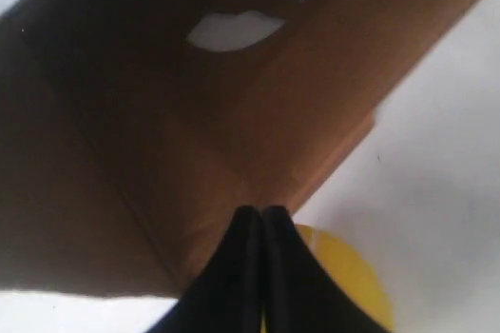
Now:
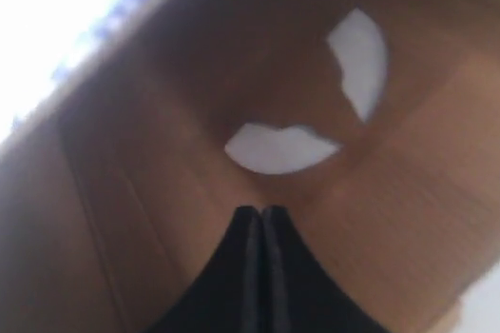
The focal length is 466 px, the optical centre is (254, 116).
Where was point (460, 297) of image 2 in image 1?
[376, 107]
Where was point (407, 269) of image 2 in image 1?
[335, 97]
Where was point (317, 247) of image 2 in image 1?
[268, 95]
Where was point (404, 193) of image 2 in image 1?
[333, 46]
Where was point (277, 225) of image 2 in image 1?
on the gripper
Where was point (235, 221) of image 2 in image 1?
on the gripper
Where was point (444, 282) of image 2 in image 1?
[362, 100]
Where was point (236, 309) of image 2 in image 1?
on the gripper
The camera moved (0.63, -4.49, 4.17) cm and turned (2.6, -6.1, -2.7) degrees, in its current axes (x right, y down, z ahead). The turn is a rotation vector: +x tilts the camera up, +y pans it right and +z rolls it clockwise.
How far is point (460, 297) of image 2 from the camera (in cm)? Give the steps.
Same point in image 1: (376, 107)
Lens distortion: small
With the camera's turn undone = (376, 107) rotated by (-2.6, 6.1, 2.7) degrees = (431, 135)
Shift in y = 135 − 297 = -162 px
Pixels from centre = 135 − 116 = 19 px
Depth = (focal length × move down − pixels from centre × move ahead) ÷ shift = (466 × (-4.49) − 19 × 4.17) ÷ (-162) = (-2092.34 − 79.23) ÷ (-162) = -2171.57 ÷ (-162) = 13.4 cm
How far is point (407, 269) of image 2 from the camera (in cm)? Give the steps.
Same point in image 1: (335, 97)
Lens distortion: small
With the camera's turn undone = (335, 97) rotated by (-2.6, 6.1, 2.7) degrees = (388, 123)
Shift in y = 123 − 269 = -146 px
Pixels from centre = 123 − 116 = 7 px
Depth = (focal length × move down − pixels from centre × move ahead) ÷ shift = (466 × (-4.49) − 7 × 4.17) ÷ (-146) = (-2092.34 − 29.19) ÷ (-146) = -2121.53 ÷ (-146) = 14.5 cm
